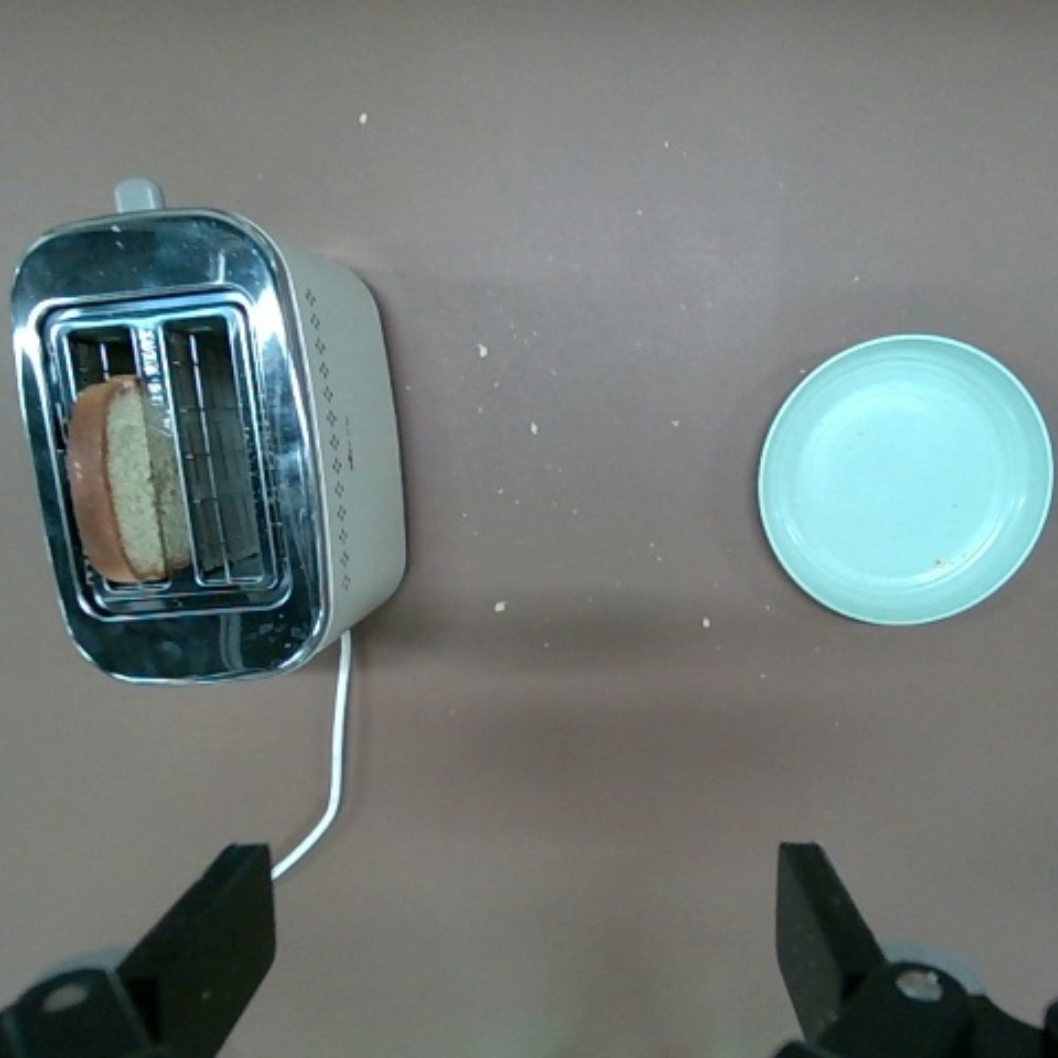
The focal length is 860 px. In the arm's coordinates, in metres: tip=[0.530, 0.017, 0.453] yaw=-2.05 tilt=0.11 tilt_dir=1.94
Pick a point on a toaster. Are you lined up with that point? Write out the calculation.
Toaster: at (344, 441)
Where the gripper would land: (616, 515)
Error right in the image ≈ -0.150 m
Error up in the image ≈ 0.063 m
Image right, in the arm's axes = (cos(yaw), sin(yaw)) = (cos(-2.05), sin(-2.05)) = (-0.461, -0.887)
Image up, in the arm's axes = (-sin(yaw), cos(yaw)) = (0.887, -0.461)
Move = error right · image right + error up · image up = -0.150 · (-0.461, -0.887) + 0.063 · (0.887, -0.461) = (0.125, 0.104) m
Goal = tip + move = (0.530, 0.017) + (0.125, 0.104) = (0.655, 0.121) m
Length of the move = √(0.125² + 0.104²) = 0.163 m
Lined up (within 0.02 m)? 0.163 ≥ 0.02, so no
